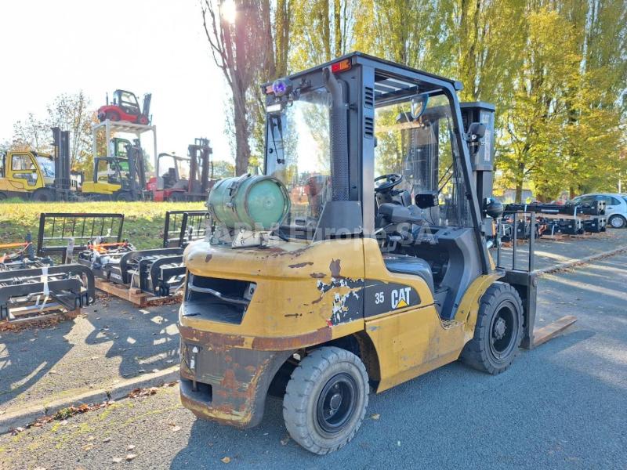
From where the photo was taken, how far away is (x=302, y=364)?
3131 millimetres

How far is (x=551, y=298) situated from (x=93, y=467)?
7548 mm

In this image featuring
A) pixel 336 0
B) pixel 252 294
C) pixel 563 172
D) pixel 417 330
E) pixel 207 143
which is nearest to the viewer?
pixel 252 294

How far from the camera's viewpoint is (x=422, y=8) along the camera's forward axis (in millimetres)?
14195

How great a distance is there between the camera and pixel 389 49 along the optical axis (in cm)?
1430

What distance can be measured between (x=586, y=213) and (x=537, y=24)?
314 inches

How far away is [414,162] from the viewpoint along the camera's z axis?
455 centimetres

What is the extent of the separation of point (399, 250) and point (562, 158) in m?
17.2

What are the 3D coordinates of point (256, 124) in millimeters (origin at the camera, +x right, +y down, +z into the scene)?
(-1796, -3480, 14273)

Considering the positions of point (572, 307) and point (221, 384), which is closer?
point (221, 384)

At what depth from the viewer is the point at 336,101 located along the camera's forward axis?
3295 millimetres

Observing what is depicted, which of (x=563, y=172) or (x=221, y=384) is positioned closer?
(x=221, y=384)

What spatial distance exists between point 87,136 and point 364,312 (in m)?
37.8

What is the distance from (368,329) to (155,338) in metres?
3.35

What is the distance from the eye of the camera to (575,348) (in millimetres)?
5324

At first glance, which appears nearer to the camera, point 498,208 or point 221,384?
point 221,384

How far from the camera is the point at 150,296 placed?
688 cm

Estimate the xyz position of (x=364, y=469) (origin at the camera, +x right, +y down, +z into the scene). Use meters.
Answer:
(0.34, 1.58, 3.04)

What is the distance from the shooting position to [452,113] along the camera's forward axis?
4219 mm

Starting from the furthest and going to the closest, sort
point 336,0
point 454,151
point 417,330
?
point 336,0 > point 454,151 > point 417,330

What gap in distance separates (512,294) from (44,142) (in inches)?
1516

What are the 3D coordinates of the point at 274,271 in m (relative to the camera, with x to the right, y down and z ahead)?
(-0.25, 0.23, 2.91)

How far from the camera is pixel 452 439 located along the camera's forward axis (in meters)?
3.36
